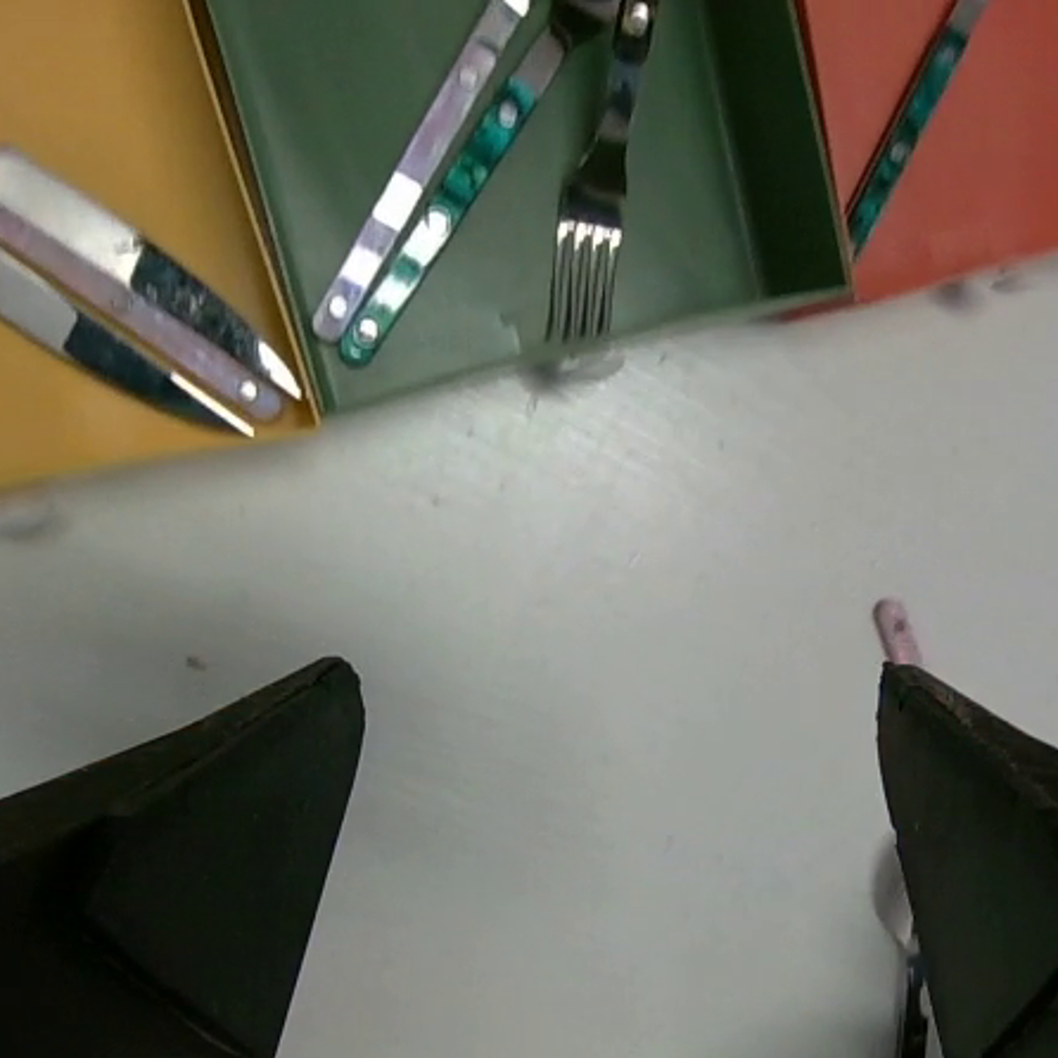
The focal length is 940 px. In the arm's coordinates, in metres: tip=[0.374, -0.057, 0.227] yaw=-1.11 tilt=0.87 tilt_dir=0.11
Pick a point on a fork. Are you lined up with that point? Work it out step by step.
Fork: pixel (589, 219)
Where the gripper would land, going straight down: (424, 576)
Gap right in the image ≈ 0.060 m
Gap up in the image ≈ 0.132 m
Image right, in the arm's axes = (cos(yaw), sin(yaw)) = (cos(-1.11), sin(-1.11)) = (0.445, -0.896)
Image up, in the arm's axes = (-sin(yaw), cos(yaw)) = (0.896, 0.445)
Move = gap right × image right + gap up × image up = 0.060 × (0.445, -0.896) + 0.132 × (0.896, 0.445) = (0.145, 0.005) m
Target = tip + move = (0.374, -0.057) + (0.145, 0.005) = (0.519, -0.052) m
Length of the move = √(0.145² + 0.005²) = 0.145 m
Lined up (within 0.02 m)? 0.145 ≥ 0.02, so no
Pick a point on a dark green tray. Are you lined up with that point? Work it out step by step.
Dark green tray: pixel (731, 219)
Where the gripper would land, going straight down: (424, 576)
Gap right in the image ≈ 0.121 m
Gap up in the image ≈ 0.140 m
Image right, in the arm's axes = (cos(yaw), sin(yaw)) = (cos(-1.11), sin(-1.11)) = (0.445, -0.896)
Image up, in the arm's axes = (-sin(yaw), cos(yaw)) = (0.896, 0.445)
Move = gap right × image right + gap up × image up = 0.121 × (0.445, -0.896) + 0.140 × (0.896, 0.445) = (0.179, -0.046) m
Target = tip + move = (0.374, -0.057) + (0.179, -0.046) = (0.553, -0.103) m
Length of the move = √(0.179² + (-0.046)²) = 0.185 m
Lined up (within 0.02 m)? 0.185 ≥ 0.02, so no
